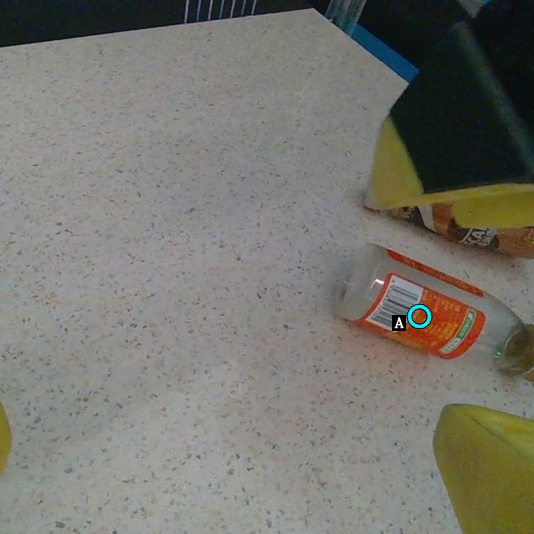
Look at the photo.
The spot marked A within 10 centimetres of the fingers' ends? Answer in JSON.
{"answer": false}
